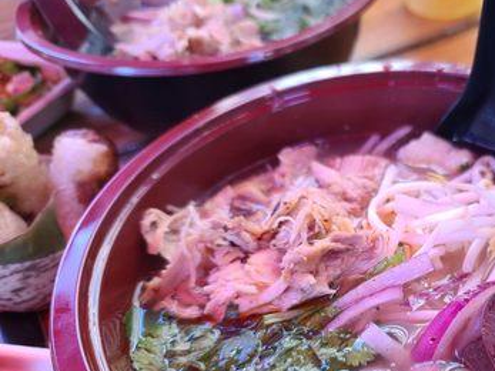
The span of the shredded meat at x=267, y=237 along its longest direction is 0.080 m.
